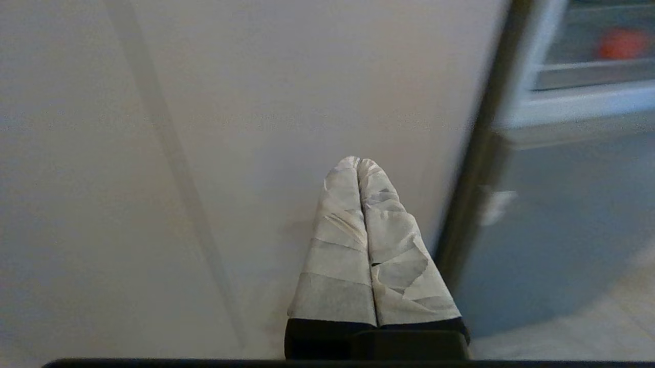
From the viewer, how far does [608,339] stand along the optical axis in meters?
1.01

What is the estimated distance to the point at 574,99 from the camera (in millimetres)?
501

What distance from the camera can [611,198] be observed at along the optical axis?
2.030ft

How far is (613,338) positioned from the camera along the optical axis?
1010 mm

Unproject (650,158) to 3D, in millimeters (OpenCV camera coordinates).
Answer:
(551, -50, 559)

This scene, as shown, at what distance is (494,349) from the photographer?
3.307ft

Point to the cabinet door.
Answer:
(230, 102)

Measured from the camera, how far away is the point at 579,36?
1.460 feet

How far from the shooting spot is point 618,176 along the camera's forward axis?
57.8 cm

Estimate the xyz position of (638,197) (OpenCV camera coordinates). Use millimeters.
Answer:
(598, 19, 630)

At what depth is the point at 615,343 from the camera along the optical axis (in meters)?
1.00
